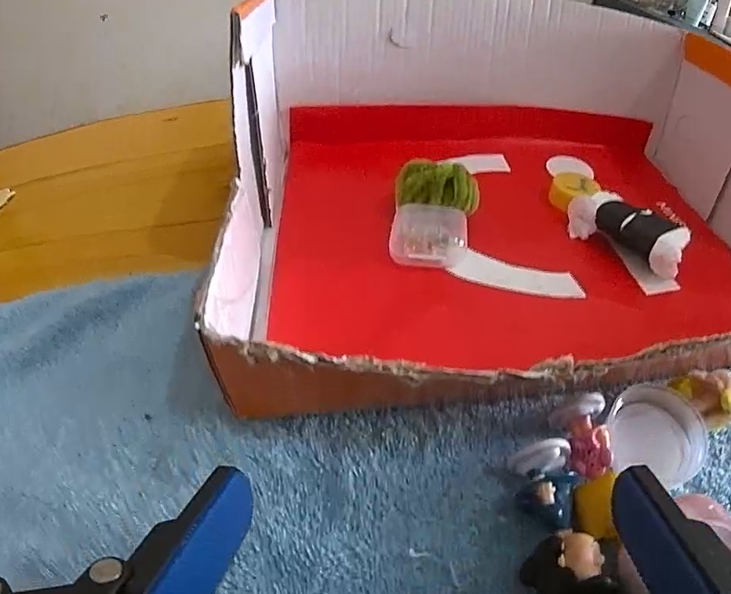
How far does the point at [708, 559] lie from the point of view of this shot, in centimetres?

approximately 5.9 centimetres

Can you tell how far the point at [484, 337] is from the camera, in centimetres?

approximately 17.8 centimetres

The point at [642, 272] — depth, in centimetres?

approximately 20.7 centimetres

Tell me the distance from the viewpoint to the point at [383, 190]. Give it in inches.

approximately 10.2 inches

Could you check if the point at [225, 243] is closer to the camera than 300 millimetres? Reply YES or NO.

YES

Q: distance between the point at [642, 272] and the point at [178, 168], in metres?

approximately 0.292 metres

